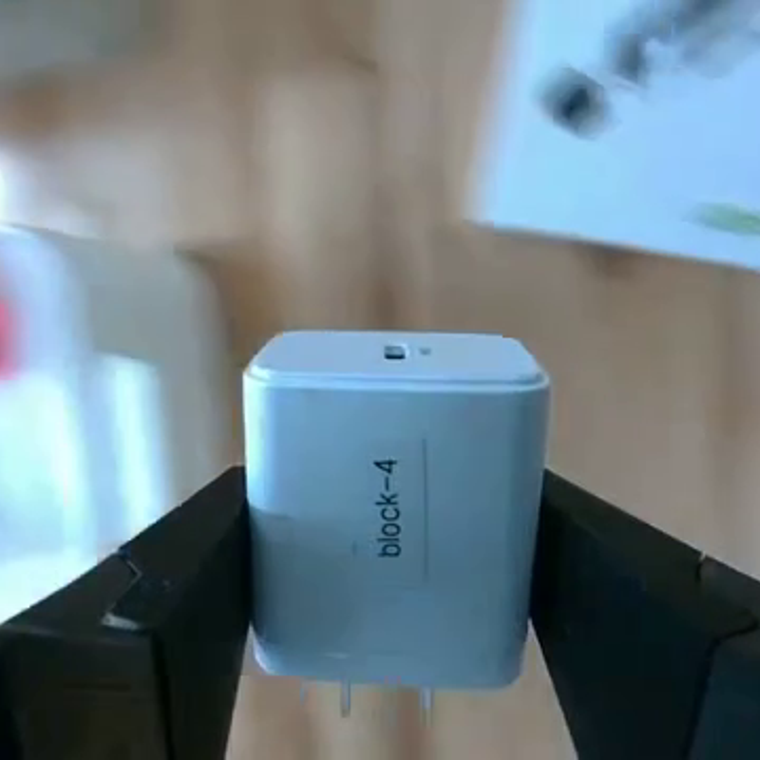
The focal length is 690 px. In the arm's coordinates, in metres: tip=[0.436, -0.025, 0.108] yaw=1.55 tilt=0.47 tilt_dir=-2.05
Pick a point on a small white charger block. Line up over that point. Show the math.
Small white charger block: at (393, 507)
Spot straight below the gripper: (402, 504)
Offset right in the image: about 0.007 m
Offset up in the image: about 0.007 m
Image right, in the arm's axes = (cos(yaw), sin(yaw)) = (cos(1.55), sin(1.55)) = (0.021, 1.000)
Image up, in the arm's axes = (-sin(yaw), cos(yaw)) = (-1.000, 0.021)
Move = offset right * image right + offset up * image up = 0.007 * (0.021, 1.000) + 0.007 * (-1.000, 0.021) = (-0.007, 0.007) m
New position = tip + move = (0.436, -0.025) + (-0.007, 0.007) = (0.429, -0.018) m
Length of the move = sqrt((-0.007)^2 + 0.007^2) = 0.010 m
Lined up before the move (within 0.02 m)? 0.010 < 0.02, so yes
